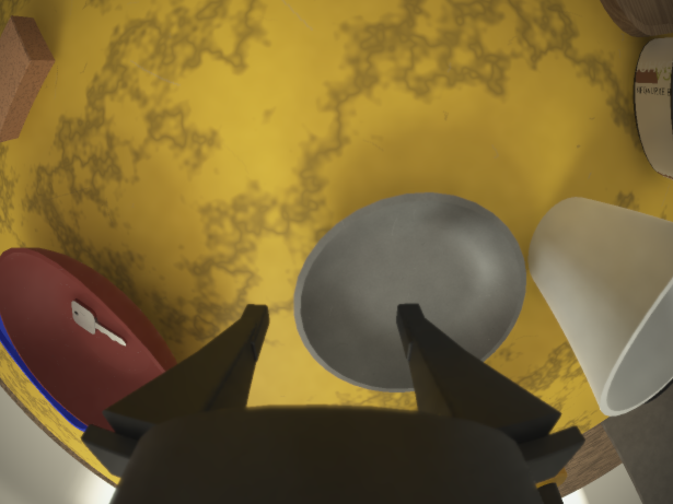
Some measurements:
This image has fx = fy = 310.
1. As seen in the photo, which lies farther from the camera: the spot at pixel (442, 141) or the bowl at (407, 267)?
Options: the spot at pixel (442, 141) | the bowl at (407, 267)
the bowl at (407, 267)
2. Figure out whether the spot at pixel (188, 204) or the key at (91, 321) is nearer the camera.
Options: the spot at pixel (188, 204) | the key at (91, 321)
the spot at pixel (188, 204)
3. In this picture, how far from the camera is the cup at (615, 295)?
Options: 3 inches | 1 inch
3 inches
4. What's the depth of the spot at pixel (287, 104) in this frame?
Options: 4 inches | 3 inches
4 inches
